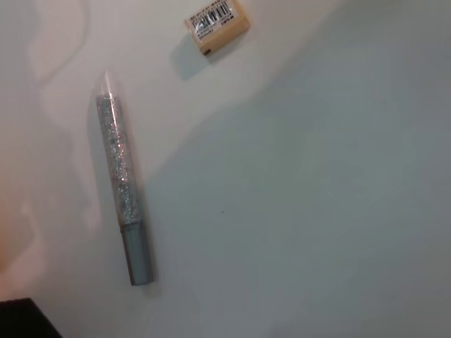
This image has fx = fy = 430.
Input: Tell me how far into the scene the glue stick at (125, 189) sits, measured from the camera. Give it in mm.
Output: 240 millimeters
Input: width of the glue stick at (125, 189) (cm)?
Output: 1.4 centimeters
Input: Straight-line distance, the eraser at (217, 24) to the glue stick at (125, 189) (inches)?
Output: 4.1 inches
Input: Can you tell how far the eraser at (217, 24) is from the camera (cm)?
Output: 24.0 centimeters
